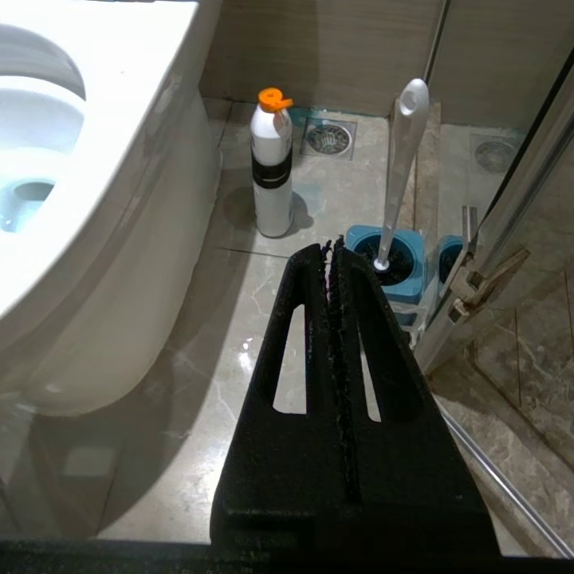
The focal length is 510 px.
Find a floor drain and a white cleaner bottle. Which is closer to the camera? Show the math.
Floor drain: pixel (327, 136), depth: about 100.5 cm
White cleaner bottle: pixel (270, 120), depth: about 68.0 cm
Comparison: 68.0 < 100.5
Closer: white cleaner bottle
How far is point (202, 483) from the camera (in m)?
0.694
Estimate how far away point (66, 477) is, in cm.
70.0
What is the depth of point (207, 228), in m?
0.892
